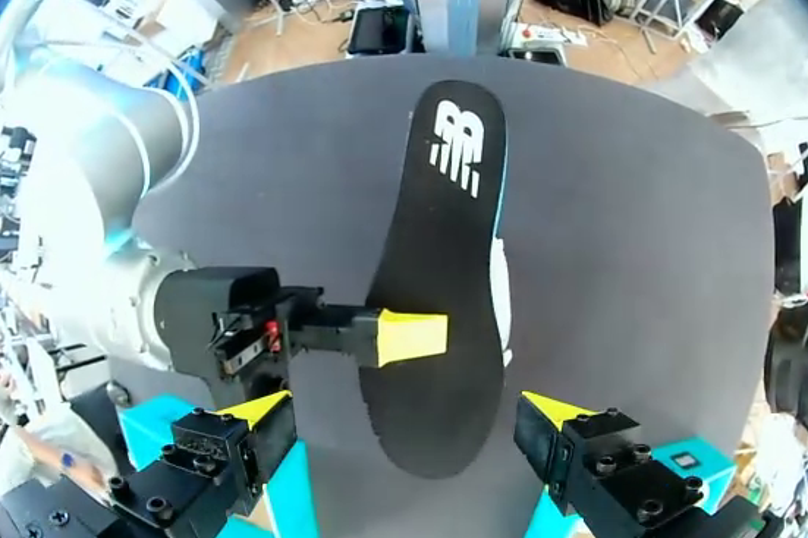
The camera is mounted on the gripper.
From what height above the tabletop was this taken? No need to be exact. Approximately 16 inches.
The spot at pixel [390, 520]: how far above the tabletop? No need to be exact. Approximately 0 inches.
